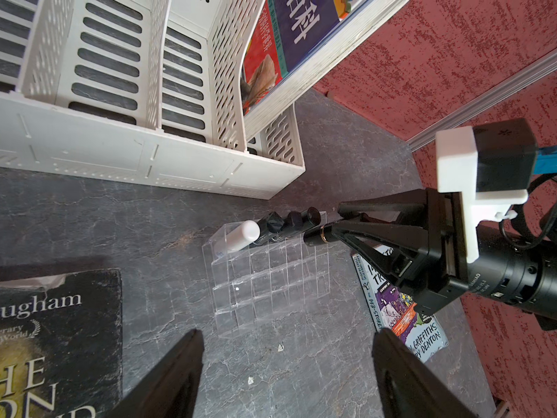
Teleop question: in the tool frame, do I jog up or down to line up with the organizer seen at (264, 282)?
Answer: Down.
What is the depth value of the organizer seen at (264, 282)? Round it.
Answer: Approximately 30 cm.
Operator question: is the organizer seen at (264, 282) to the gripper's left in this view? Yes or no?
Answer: Yes.
